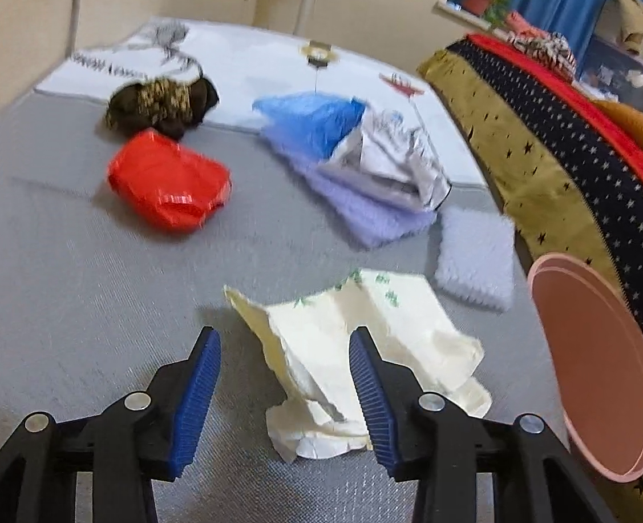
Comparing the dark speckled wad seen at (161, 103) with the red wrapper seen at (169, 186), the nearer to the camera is the red wrapper.
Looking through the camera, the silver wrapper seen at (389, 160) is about 24 cm away.
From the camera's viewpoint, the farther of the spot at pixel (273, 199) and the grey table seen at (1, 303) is the spot at pixel (273, 199).
